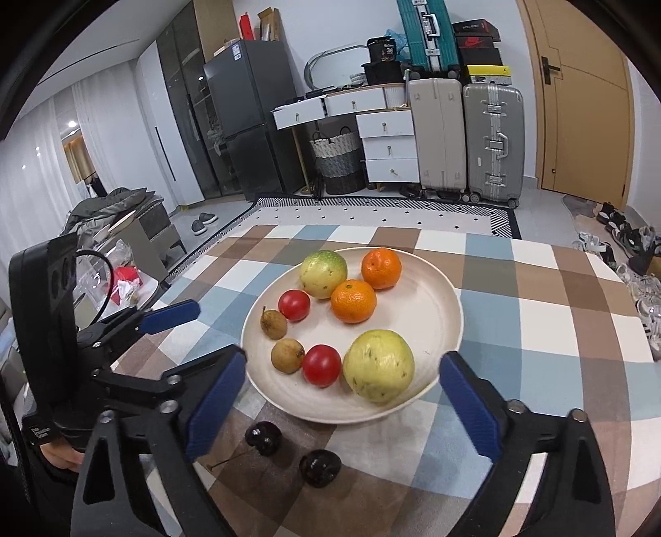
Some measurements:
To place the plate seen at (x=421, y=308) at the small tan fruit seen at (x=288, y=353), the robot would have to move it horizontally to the left in the image.
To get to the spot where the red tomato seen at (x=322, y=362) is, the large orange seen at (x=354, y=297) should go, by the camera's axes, 2.9 cm to the left, 5.3 cm down and 4.3 cm back.
